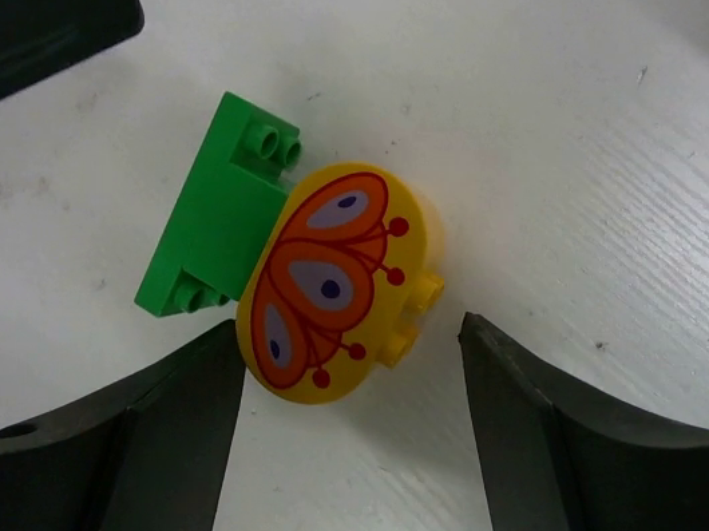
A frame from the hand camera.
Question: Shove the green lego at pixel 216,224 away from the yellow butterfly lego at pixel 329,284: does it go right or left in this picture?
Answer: left

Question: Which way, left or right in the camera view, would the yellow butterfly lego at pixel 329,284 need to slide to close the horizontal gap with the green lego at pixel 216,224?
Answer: left

